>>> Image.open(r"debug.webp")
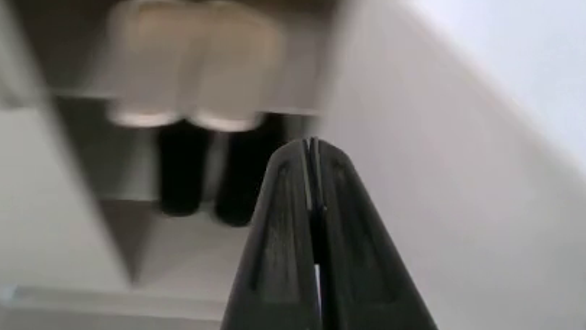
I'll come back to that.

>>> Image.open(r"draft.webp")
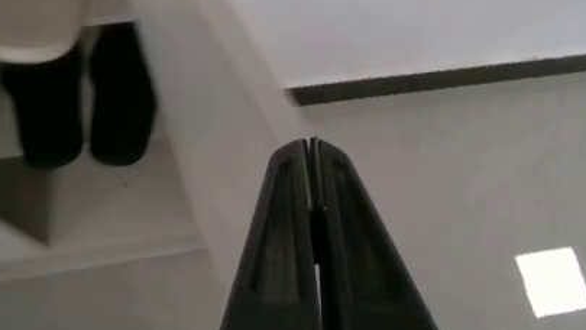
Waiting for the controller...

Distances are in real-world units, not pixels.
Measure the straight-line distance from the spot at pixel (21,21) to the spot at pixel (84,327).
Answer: 619 millimeters
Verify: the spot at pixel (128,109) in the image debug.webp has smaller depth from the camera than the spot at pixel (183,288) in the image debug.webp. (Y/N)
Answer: Y
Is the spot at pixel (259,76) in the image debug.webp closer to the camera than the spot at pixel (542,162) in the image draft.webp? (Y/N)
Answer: Y
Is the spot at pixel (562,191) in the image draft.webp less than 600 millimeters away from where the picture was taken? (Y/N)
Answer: N
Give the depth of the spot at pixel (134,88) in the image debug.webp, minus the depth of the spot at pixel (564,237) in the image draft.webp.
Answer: -461 millimeters
